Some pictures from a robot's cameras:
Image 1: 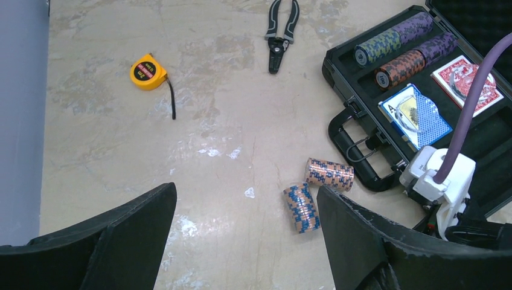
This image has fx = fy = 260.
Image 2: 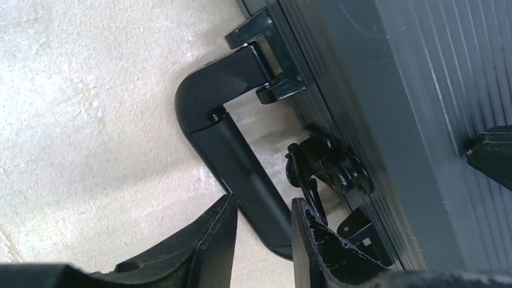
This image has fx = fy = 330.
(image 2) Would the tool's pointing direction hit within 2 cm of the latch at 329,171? No.
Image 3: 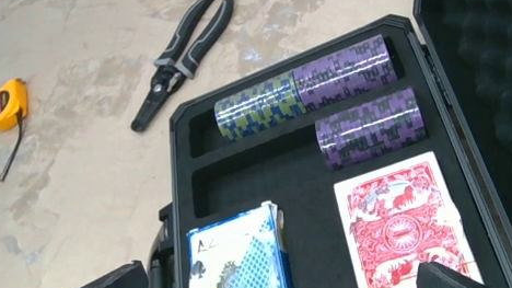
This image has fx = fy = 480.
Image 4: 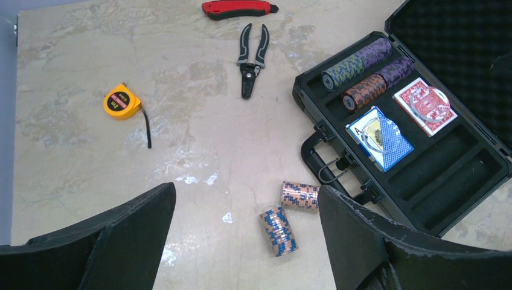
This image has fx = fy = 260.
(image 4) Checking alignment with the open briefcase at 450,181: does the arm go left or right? Right.
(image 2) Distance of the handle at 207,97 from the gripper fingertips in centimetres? 5.4 cm.
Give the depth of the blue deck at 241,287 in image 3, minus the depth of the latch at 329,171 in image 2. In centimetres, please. 14.0 cm.
